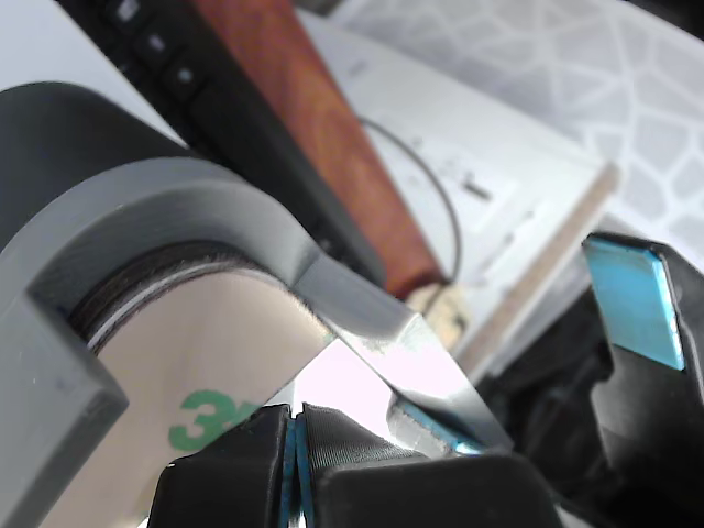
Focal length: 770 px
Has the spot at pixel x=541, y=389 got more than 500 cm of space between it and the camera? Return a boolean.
false
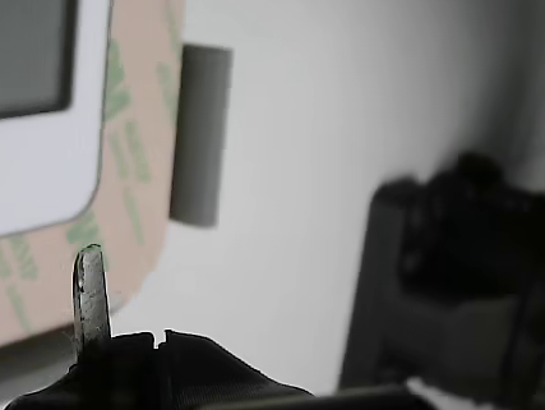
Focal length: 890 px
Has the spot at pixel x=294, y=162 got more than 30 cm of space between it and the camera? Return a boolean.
true
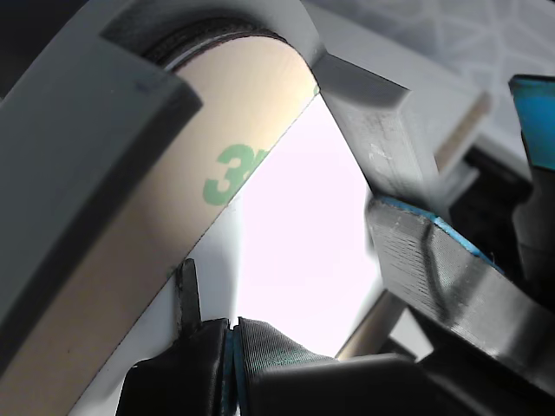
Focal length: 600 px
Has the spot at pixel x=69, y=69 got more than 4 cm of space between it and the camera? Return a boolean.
true
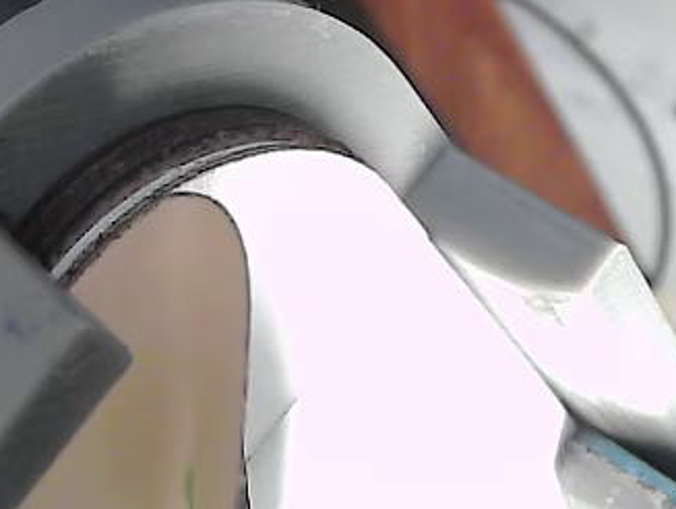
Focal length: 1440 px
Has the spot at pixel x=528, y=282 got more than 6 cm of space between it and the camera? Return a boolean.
true
